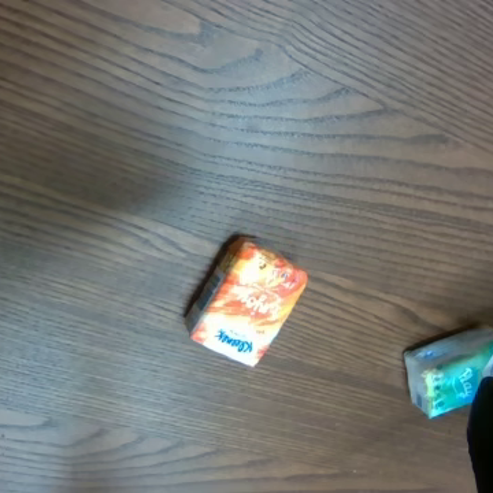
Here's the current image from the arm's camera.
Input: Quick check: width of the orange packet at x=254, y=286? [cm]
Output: Somewhere near 5.7 centimetres.
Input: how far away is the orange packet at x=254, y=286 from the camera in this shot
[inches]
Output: 11.2 inches from the camera.
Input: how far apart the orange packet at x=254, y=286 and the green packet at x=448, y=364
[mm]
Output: My estimate is 172 millimetres.
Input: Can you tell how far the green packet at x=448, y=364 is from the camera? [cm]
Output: Approximately 33.3 centimetres.
